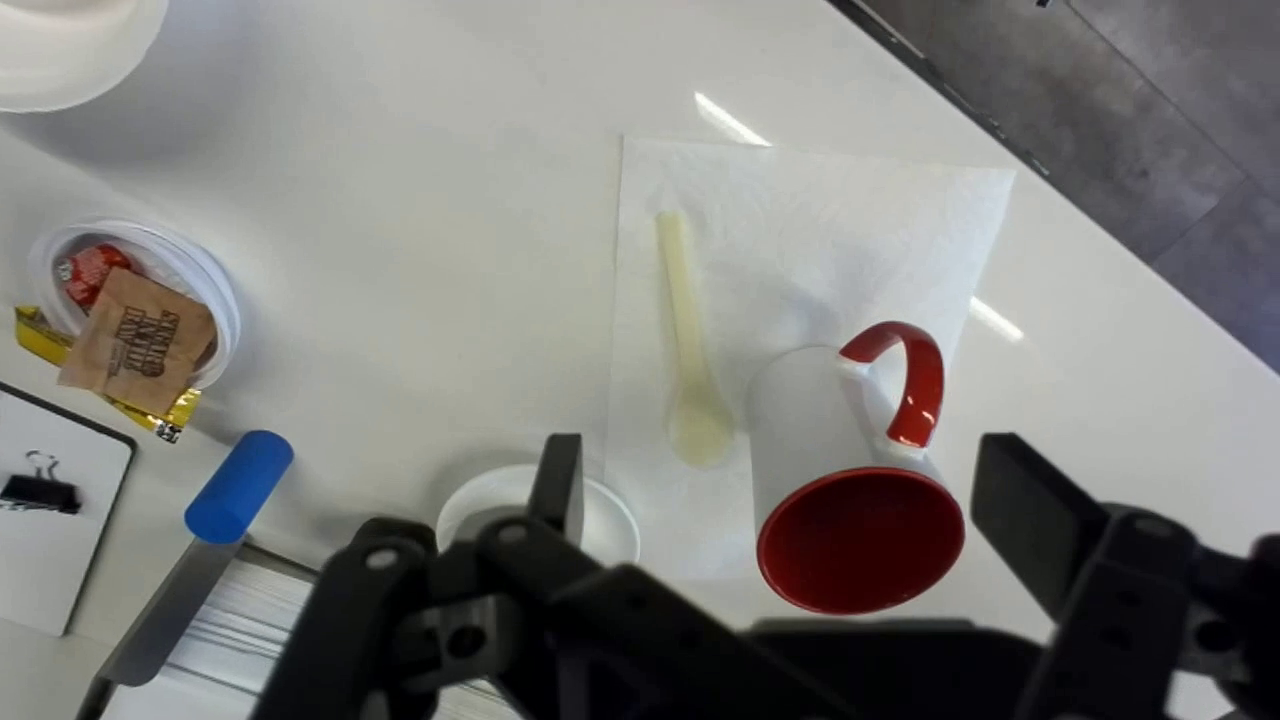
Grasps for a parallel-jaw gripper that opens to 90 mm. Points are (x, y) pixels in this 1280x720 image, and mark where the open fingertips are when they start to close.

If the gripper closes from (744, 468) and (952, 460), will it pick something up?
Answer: Yes

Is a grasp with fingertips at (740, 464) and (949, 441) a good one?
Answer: Yes

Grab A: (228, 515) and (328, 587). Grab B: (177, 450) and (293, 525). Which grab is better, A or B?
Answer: B

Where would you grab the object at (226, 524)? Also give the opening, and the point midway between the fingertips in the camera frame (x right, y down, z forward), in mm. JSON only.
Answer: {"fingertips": [[179, 478], [302, 484]], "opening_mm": 68, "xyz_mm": [-222, 64, 402]}

